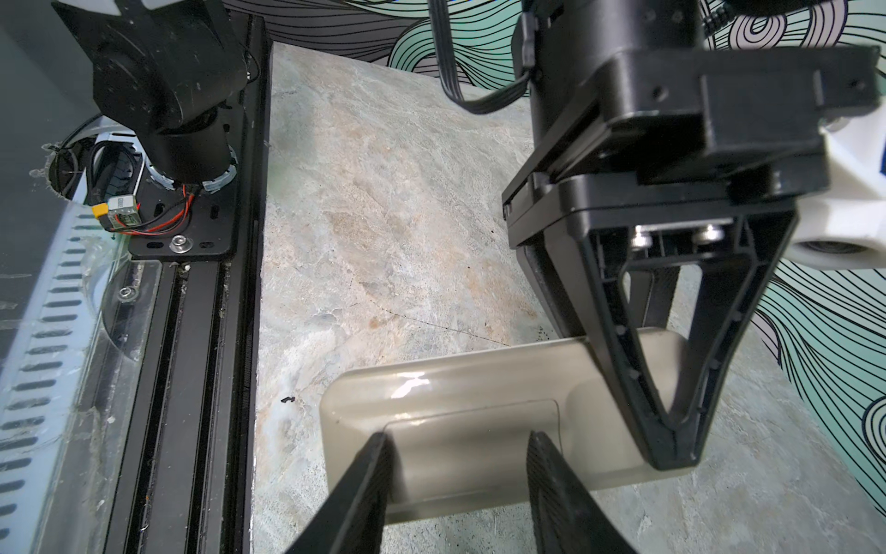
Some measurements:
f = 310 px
Pushing the black rail at pixel 201,336 to the beige tray at pixel 460,398 moves it, in depth from the camera, closer
The beige tray at pixel 460,398 lies, in relation to the black rail at pixel 201,336, on the right side of it in the image.
